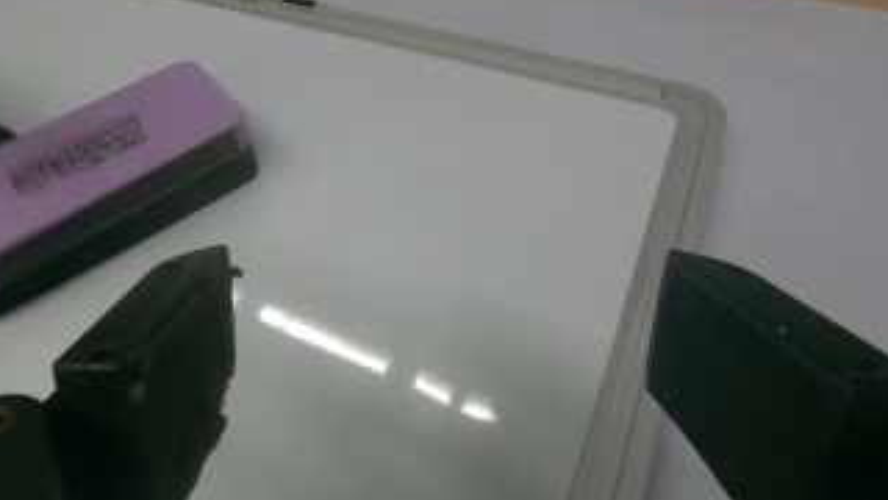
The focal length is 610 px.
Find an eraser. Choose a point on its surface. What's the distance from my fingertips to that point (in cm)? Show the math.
Where the fingertips would meet: pixel (429, 290), depth ≈ 11.2 cm
Eraser: pixel (51, 201), depth ≈ 19.7 cm
Ahead = object depth − fingertip depth = 19.7 − 11.2 = 8.5 cm
Right of the fingertips ≈ -11.7 cm
Down from the fingertips ≈ -2.4 cm
Total distance = √(ahead² + right² + down²) = √(8.5² + (-11.7)² + (-2.4)²) = 14.7 cm
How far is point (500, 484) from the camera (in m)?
0.161
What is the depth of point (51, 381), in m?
0.188
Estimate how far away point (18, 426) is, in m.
0.061
